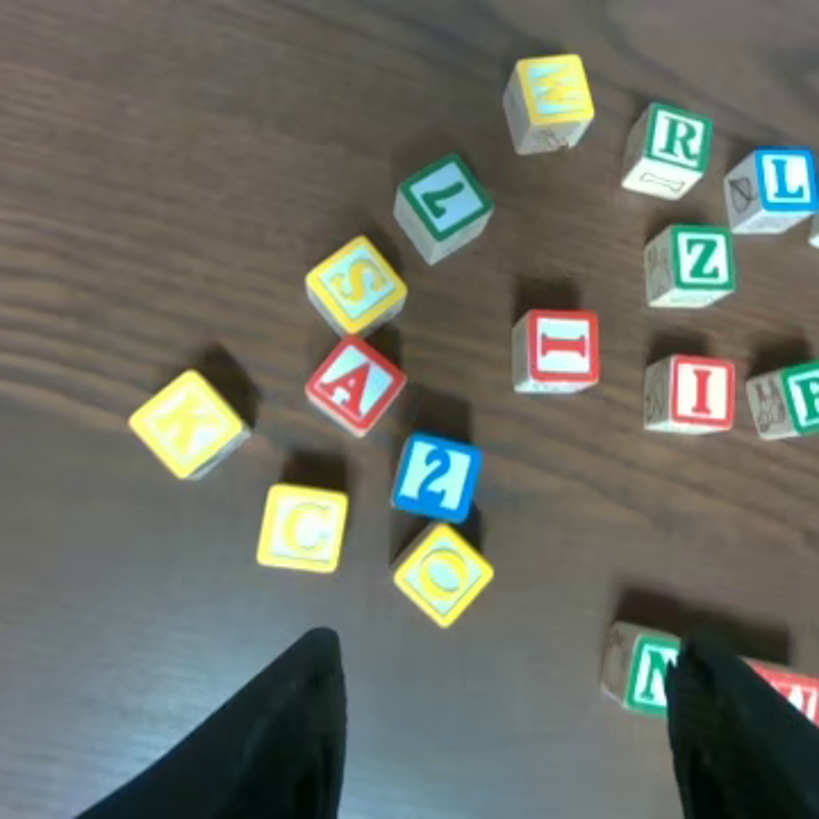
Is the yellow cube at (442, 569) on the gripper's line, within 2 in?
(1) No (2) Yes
(1)
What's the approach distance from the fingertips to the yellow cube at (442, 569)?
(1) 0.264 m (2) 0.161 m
(2)
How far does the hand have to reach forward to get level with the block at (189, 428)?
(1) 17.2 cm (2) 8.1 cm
(1)
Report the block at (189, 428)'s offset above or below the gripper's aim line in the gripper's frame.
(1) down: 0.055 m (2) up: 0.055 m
(1)
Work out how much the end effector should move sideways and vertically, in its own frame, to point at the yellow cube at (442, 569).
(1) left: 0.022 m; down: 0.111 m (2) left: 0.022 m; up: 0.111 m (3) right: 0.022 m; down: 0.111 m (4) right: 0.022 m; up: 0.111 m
(1)
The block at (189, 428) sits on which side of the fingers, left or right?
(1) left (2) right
(1)
